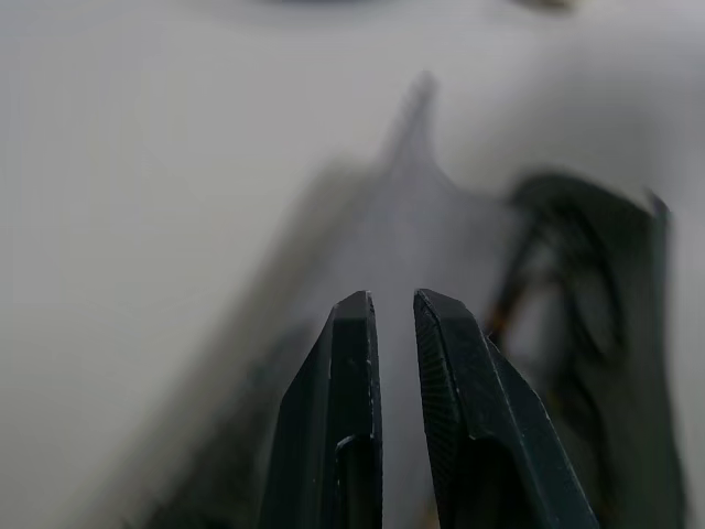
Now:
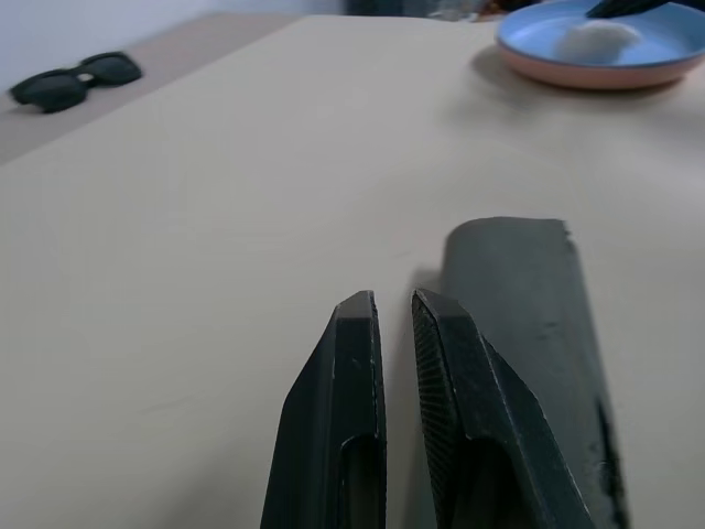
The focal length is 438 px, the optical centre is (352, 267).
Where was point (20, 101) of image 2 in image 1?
out of view
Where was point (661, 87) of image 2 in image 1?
out of view
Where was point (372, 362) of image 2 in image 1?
on the gripper
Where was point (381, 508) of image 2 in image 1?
on the gripper
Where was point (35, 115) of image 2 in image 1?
out of view
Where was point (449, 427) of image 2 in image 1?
on the gripper
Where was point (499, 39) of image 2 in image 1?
out of view
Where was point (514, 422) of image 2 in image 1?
on the gripper
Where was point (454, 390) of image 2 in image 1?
on the gripper
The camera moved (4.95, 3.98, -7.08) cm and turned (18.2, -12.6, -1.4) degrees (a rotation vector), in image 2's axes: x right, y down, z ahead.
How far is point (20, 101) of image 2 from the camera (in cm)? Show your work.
In image 1: out of view, so can't triangulate
Depth by eye ≈ 43.4 cm
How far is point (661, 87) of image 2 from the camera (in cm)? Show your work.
In image 1: out of view, so can't triangulate
Depth by eye ≈ 35.3 cm
